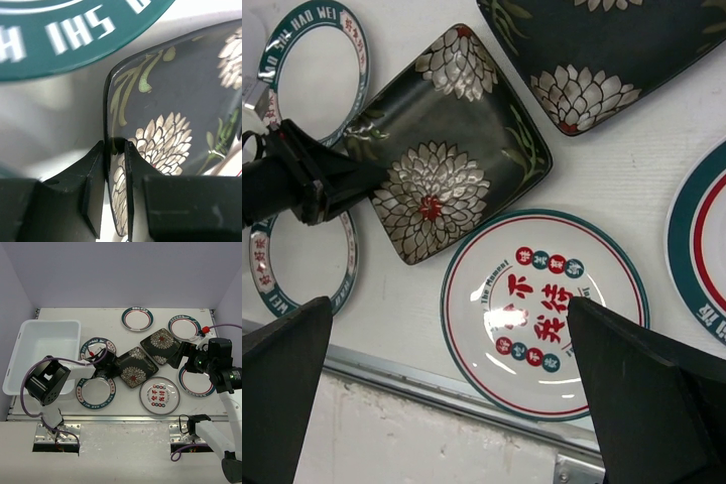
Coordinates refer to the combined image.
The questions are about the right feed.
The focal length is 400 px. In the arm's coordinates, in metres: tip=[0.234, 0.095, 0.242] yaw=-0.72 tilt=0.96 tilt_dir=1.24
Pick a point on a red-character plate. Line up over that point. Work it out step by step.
Red-character plate: pixel (544, 313)
Where the gripper would land: (576, 273)
Error right in the picture ≈ -0.032 m
Error up in the picture ≈ -0.038 m
Picture right, in the arm's axes = (cos(yaw), sin(yaw)) = (cos(-0.72), sin(-0.72)) = (0.752, -0.659)
Picture up, in the arm's axes = (-sin(yaw), cos(yaw)) = (0.659, 0.752)
Move = error right × picture right + error up × picture up = -0.032 × (0.752, -0.659) + (-0.038) × (0.659, 0.752) = (-0.049, -0.007) m
Goal = tip + move = (0.234, 0.095) + (-0.049, -0.007) = (0.185, 0.088) m
Distance to move = √((-0.049)² + (-0.007)²) = 0.049 m
Lined up before the move (within 0.02 m)? 0.049 ≥ 0.02, so no
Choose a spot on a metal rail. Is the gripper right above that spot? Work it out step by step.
Metal rail: pixel (427, 381)
Where the gripper would land: (576, 273)
Error right in the picture ≈ -0.166 m
Error up in the picture ≈ -0.125 m
Picture right, in the arm's axes = (cos(yaw), sin(yaw)) = (cos(-0.72), sin(-0.72)) = (0.752, -0.659)
Picture up, in the arm's axes = (-sin(yaw), cos(yaw)) = (0.659, 0.752)
Move = error right × picture right + error up × picture up = -0.166 × (0.752, -0.659) + (-0.125) × (0.659, 0.752) = (-0.207, 0.015) m
Goal = tip + move = (0.234, 0.095) + (-0.207, 0.015) = (0.027, 0.110) m
Distance to move = √((-0.207)² + 0.015²) = 0.208 m
Lined up (within 0.02 m)? 0.208 ≥ 0.02, so no
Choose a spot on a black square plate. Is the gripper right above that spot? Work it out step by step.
Black square plate: pixel (448, 171)
Where the gripper would land: (576, 273)
Error right in the picture ≈ -0.126 m
Error up in the picture ≈ 0.105 m
Picture right, in the arm's axes = (cos(yaw), sin(yaw)) = (cos(-0.72), sin(-0.72)) = (0.752, -0.659)
Picture up, in the arm's axes = (-sin(yaw), cos(yaw)) = (0.659, 0.752)
Move = error right × picture right + error up × picture up = -0.126 × (0.752, -0.659) + 0.105 × (0.659, 0.752) = (-0.026, 0.162) m
Goal = tip + move = (0.234, 0.095) + (-0.026, 0.162) = (0.208, 0.257) m
Distance to move = √((-0.026)² + 0.162²) = 0.164 m
Lined up (within 0.02 m)? 0.164 ≥ 0.02, so no
